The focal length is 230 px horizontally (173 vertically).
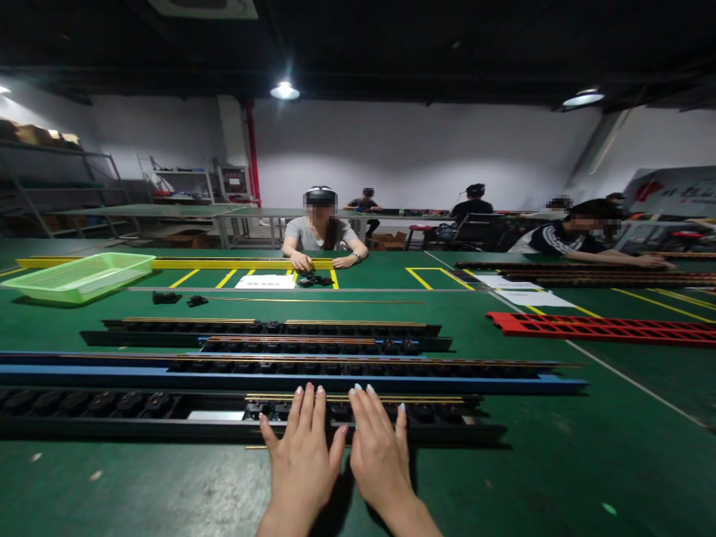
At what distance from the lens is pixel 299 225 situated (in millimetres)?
1442

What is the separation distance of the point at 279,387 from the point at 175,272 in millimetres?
990

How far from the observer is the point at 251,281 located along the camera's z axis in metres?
0.921

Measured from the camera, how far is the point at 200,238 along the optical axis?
3.586 m

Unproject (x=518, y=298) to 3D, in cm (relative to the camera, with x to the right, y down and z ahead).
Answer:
(60.9, 15.5, 99.7)

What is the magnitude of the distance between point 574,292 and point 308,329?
3.842 feet

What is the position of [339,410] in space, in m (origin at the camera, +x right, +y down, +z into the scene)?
(-0.029, 0.289, 0.359)

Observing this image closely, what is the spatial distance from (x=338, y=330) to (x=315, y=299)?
263mm

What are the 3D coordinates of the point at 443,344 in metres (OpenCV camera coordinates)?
(0.200, 0.245, 0.599)

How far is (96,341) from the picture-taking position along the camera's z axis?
0.500 metres

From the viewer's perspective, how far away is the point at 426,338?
0.582 meters

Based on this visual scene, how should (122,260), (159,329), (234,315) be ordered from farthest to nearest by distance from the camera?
(122,260), (234,315), (159,329)

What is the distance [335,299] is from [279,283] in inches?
11.17

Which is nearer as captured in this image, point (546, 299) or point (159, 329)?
point (159, 329)

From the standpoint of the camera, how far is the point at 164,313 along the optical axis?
0.664m

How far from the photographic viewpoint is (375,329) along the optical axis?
585mm

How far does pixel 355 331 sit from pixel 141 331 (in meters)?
0.531

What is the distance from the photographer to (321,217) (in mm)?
1356

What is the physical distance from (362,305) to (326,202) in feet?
2.836

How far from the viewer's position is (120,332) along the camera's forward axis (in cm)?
50.2

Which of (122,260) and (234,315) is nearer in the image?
(234,315)

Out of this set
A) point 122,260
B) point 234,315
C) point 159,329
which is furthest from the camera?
point 122,260
